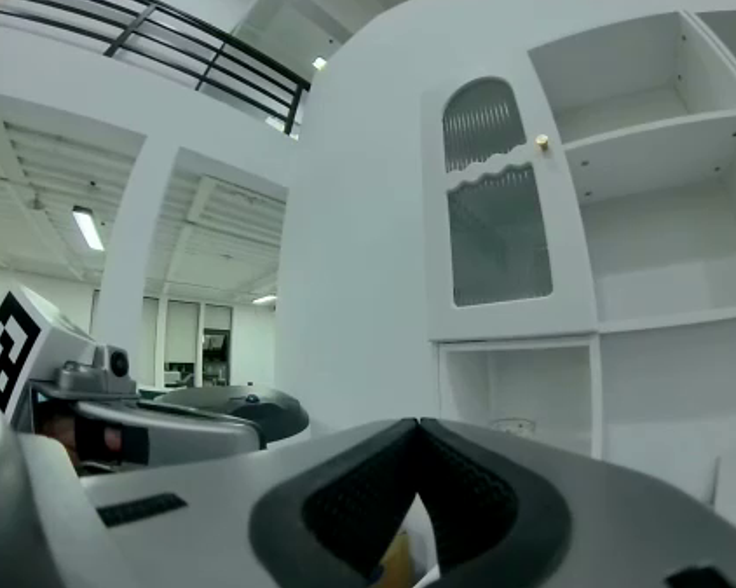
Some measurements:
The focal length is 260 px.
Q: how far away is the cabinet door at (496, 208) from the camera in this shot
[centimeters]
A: About 42.2 cm from the camera.
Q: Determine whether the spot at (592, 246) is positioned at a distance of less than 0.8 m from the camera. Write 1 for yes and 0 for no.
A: 1
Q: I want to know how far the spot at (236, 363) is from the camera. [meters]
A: 5.875 m or so.
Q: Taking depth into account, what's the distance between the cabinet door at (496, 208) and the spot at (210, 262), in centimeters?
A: About 398.8 cm, straight-line.
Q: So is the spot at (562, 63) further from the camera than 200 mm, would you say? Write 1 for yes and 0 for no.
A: 1
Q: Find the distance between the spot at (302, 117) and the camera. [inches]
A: Estimated at 79.9 in.
